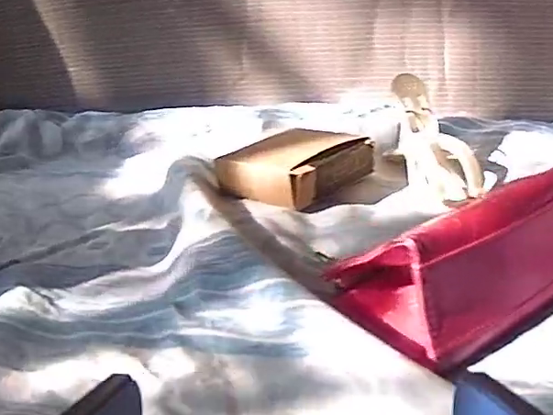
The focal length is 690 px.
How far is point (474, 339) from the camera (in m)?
0.246
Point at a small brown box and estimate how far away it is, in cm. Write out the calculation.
Location: (288, 169)
Opposite edges: (235, 194), (362, 137)
Apparent size = sqrt((362 - 235)**2 + (194 - 137)**2) = 139 px
Physical size ~ 8.0 cm
Distance = focal length * physical size / apparent size = 690 * 8.0 / 139 = 39.7 cm
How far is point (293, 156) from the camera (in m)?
0.378
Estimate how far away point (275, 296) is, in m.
0.264
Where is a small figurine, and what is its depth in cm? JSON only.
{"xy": [446, 169], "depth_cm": 38.6}
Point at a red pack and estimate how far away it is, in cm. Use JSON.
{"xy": [461, 281], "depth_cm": 24.2}
